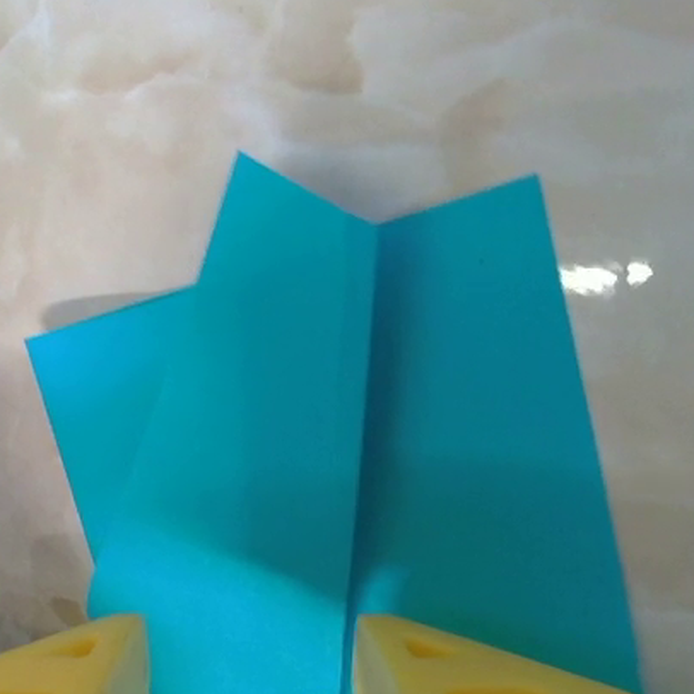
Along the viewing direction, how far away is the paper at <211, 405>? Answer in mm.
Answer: About 106mm
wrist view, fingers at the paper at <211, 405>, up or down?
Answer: Up
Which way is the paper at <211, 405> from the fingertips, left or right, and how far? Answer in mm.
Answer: Left by 6mm
